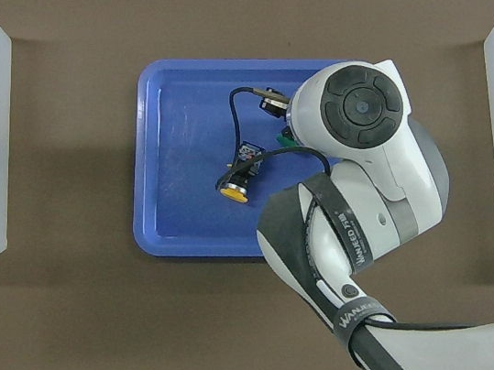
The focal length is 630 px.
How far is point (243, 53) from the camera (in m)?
0.893
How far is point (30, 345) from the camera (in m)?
0.834
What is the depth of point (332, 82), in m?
0.528
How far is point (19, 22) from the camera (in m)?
0.898
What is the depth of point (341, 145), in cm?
52.5
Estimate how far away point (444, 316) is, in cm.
85.3
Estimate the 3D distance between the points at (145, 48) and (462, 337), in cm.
62.6
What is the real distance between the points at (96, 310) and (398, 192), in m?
0.495
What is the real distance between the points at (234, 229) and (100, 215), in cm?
18.5
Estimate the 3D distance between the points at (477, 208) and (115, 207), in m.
0.504
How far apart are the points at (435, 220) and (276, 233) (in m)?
0.150
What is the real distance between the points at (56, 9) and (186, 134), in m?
0.262
